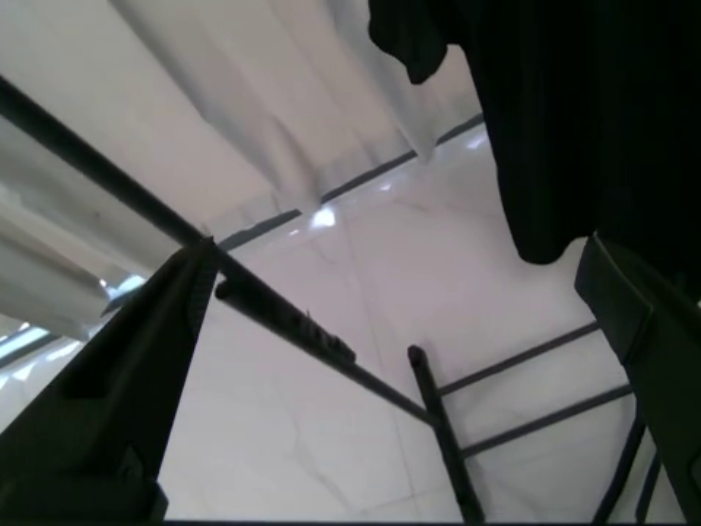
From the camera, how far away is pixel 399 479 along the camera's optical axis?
1050 millimetres

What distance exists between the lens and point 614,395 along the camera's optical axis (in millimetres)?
937

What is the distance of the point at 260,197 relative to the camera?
59.22 inches

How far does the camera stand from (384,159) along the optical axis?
1.452 m

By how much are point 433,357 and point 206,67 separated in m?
0.889

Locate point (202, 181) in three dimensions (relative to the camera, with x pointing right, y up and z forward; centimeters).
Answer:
(-43.8, 24.1, 141.3)

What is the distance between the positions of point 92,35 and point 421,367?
3.395 feet

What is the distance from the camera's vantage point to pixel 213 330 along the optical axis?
1.490 m

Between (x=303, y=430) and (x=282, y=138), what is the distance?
79.7 centimetres

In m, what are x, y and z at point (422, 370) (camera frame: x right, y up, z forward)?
(0.173, -0.255, 1.114)

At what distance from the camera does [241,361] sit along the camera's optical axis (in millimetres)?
1394

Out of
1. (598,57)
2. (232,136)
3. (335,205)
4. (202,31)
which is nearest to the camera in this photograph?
(598,57)

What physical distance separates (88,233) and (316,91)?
74.9 cm

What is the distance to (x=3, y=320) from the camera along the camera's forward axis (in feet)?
5.716

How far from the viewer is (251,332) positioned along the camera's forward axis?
1.425 meters

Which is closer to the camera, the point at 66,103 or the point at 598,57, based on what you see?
the point at 598,57

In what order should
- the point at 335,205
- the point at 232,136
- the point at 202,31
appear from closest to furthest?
1. the point at 202,31
2. the point at 232,136
3. the point at 335,205

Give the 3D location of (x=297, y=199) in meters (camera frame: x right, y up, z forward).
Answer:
(-0.162, 0.196, 1.469)

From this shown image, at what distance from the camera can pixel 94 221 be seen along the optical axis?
134.6 centimetres

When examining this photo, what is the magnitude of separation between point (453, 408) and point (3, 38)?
49.05 inches

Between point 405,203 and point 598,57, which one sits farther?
point 405,203

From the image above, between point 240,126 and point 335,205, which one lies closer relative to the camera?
point 240,126

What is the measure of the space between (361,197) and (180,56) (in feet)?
2.096
